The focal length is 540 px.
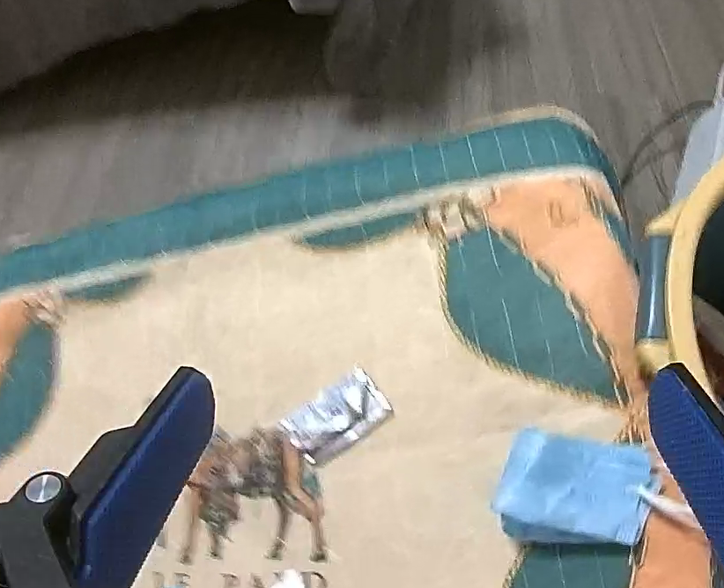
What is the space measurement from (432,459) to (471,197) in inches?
6.35

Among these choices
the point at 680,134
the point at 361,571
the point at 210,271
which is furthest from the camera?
the point at 680,134

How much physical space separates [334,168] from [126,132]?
2.008ft

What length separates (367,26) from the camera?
0.675 meters

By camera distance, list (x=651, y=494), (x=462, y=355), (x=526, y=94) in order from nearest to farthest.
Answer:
(x=651, y=494)
(x=462, y=355)
(x=526, y=94)

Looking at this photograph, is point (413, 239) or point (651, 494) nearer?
point (651, 494)

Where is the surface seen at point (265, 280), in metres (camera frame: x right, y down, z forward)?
(-0.063, -0.008, 0.350)

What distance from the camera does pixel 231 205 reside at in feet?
1.224

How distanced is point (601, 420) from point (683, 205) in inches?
5.07

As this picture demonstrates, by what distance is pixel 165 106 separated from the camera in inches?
32.14

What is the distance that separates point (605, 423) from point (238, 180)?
0.581m

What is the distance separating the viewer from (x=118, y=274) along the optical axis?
37.7cm

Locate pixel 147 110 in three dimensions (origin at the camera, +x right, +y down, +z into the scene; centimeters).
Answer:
(-36.9, -29.5, 82.4)

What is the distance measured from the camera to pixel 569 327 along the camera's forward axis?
0.284 m

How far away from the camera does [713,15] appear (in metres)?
0.652

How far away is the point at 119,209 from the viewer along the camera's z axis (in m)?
0.741

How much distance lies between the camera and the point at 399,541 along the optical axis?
0.873 ft

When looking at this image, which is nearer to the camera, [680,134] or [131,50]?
[680,134]

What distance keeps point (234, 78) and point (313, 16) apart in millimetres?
178

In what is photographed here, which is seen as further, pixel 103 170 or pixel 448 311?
pixel 103 170

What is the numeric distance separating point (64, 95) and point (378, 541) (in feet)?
3.367

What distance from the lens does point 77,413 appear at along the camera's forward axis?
34.7 centimetres

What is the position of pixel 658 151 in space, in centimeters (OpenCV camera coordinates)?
(36.4, -17.0, 57.9)
